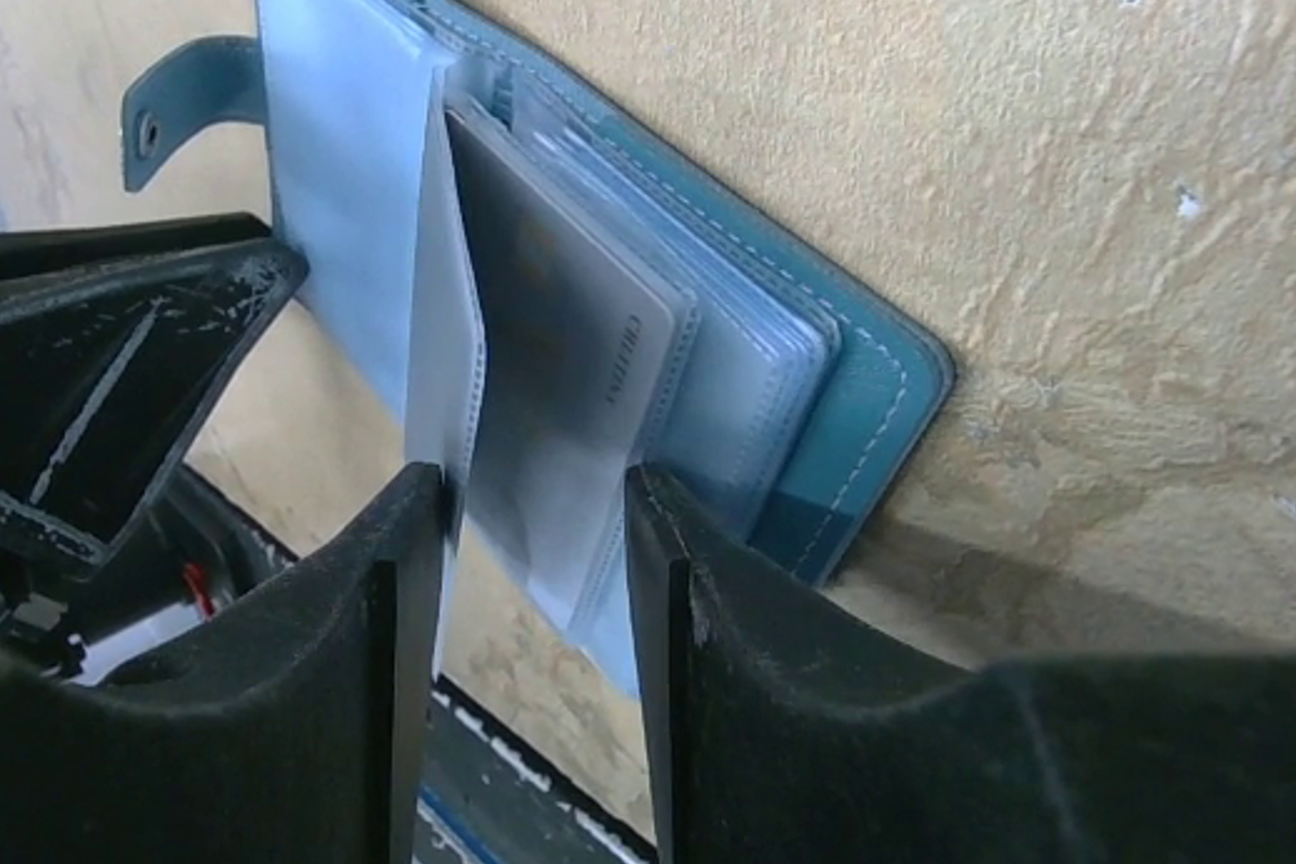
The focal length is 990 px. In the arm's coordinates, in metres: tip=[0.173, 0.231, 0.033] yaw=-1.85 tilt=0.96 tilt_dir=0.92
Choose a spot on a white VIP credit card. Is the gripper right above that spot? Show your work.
White VIP credit card: at (588, 333)
Going straight down, the gripper lands at: (582, 458)
Error right in the image ≈ 0.001 m
Error up in the image ≈ 0.023 m
Image right, in the arm's axes = (cos(yaw), sin(yaw)) = (cos(-1.85), sin(-1.85)) = (-0.276, -0.961)
Image up, in the arm's axes = (-sin(yaw), cos(yaw)) = (0.961, -0.276)
Move = error right × image right + error up × image up = 0.001 × (-0.276, -0.961) + 0.023 × (0.961, -0.276) = (0.022, -0.007) m
Goal = tip + move = (0.173, 0.231) + (0.022, -0.007) = (0.195, 0.224) m
Distance to move = √(0.022² + (-0.007)²) = 0.023 m
Lined up (within 0.02 m)? 0.023 ≥ 0.02, so no
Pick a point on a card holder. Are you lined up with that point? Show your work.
Card holder: at (800, 390)
Going straight down, the gripper lands at: (582, 458)
Error right in the image ≈ 0.033 m
Error up in the image ≈ 0.029 m
Image right, in the arm's axes = (cos(yaw), sin(yaw)) = (cos(-1.85), sin(-1.85)) = (-0.276, -0.961)
Image up, in the arm's axes = (-sin(yaw), cos(yaw)) = (0.961, -0.276)
Move = error right × image right + error up × image up = 0.033 × (-0.276, -0.961) + 0.029 × (0.961, -0.276) = (0.019, -0.040) m
Goal = tip + move = (0.173, 0.231) + (0.019, -0.040) = (0.192, 0.191) m
Distance to move = √(0.019² + (-0.040)²) = 0.044 m
Lined up (within 0.02 m)? 0.044 ≥ 0.02, so no
